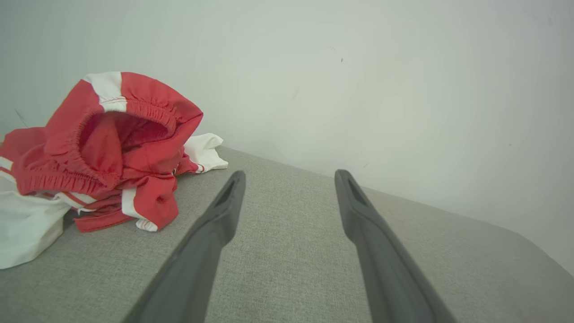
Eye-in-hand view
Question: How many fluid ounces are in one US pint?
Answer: 16 fluid ounces

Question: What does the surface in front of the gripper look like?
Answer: It is a plain grey, finely speckled surface.

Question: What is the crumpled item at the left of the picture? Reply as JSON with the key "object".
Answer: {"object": "clothing"}

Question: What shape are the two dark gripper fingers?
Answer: They are long and narrow, tapering towards their tips.

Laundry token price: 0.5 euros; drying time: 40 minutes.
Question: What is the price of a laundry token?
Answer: 0.5 euros

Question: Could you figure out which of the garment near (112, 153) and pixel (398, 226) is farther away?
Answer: Pixel (398, 226).

